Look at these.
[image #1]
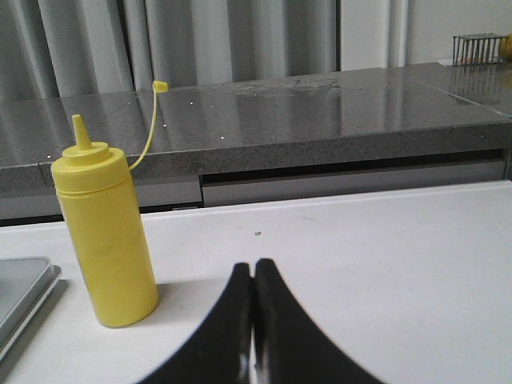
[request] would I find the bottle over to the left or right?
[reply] Left.
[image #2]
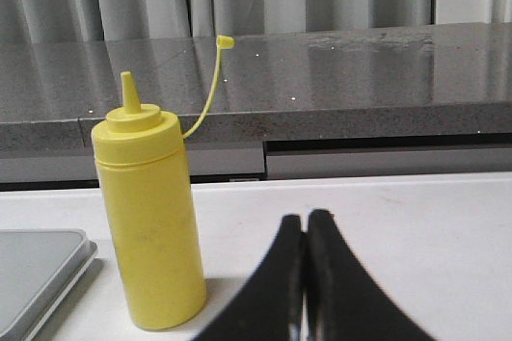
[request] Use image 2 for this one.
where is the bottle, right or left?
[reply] Left.
